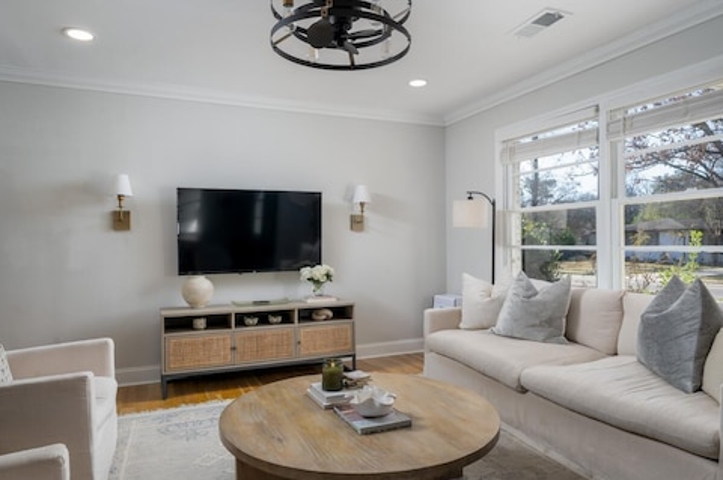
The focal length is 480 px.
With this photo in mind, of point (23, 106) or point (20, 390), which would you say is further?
point (23, 106)

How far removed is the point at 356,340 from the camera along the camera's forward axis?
469cm

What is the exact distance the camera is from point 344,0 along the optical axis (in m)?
2.12

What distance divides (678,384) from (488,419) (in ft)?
3.17

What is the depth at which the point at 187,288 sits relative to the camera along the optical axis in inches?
154

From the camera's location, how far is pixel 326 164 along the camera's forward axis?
470 cm

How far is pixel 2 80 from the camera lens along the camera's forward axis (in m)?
3.67

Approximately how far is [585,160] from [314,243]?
239 cm

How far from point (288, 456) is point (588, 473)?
1550 mm

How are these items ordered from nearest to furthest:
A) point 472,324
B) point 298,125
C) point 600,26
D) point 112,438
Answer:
1. point 112,438
2. point 600,26
3. point 472,324
4. point 298,125

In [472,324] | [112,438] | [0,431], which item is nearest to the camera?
[0,431]

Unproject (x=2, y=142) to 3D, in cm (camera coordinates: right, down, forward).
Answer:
(-276, -75, 367)

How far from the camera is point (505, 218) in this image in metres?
4.42

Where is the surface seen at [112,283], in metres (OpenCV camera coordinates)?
(-2.06, 0.36, 3.94)

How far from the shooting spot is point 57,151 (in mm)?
3816

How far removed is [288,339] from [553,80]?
301cm

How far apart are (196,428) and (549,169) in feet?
10.9

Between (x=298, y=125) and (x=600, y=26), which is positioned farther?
(x=298, y=125)

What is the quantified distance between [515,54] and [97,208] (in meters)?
3.48

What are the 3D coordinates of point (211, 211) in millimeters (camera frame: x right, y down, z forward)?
(-1292, -244, 4118)

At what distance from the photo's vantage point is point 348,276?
4771mm

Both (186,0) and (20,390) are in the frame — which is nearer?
(20,390)

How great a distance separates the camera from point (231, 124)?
14.3 ft
